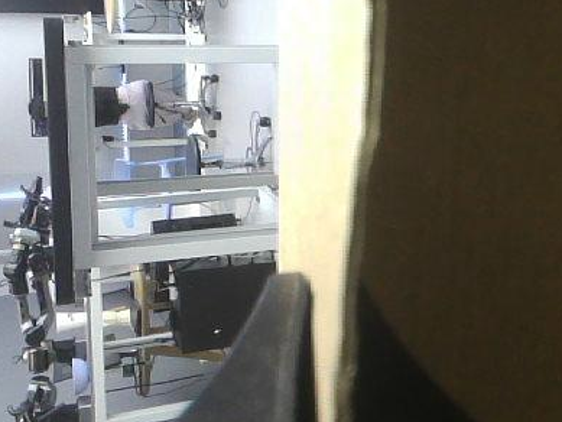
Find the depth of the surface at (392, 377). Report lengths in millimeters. 85 millimeters
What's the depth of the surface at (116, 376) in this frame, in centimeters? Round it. 288 centimeters
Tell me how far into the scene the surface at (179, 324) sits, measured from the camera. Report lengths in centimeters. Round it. 264 centimeters
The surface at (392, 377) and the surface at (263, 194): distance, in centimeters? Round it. 320 centimeters
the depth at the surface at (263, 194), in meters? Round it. 3.28 meters
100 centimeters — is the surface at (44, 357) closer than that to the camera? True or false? false
